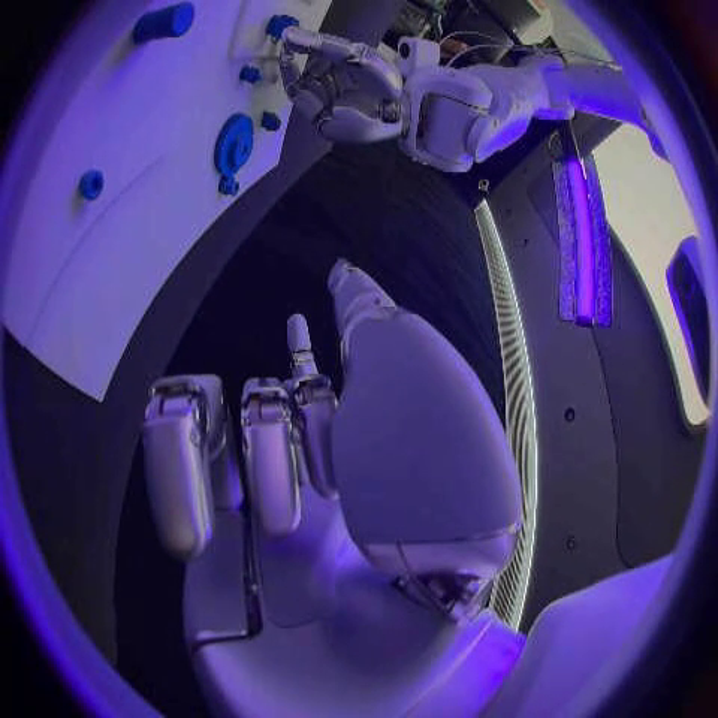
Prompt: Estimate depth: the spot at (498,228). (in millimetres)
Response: 1592 millimetres.

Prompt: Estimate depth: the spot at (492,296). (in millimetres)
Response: 1470 millimetres.

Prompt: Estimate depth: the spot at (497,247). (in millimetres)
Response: 1557 millimetres.

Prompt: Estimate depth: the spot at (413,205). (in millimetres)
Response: 1272 millimetres.

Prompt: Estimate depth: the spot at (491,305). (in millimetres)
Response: 1410 millimetres.

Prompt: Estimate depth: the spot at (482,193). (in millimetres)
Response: 1913 millimetres.

